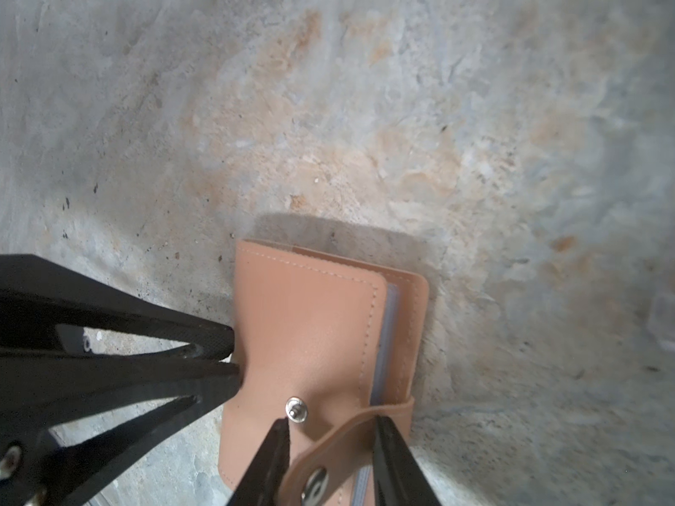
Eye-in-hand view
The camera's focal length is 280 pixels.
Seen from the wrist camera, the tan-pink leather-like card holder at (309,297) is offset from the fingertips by 10 millimeters left.
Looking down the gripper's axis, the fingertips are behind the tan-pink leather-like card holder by 32 millimeters.
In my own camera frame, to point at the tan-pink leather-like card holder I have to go up.
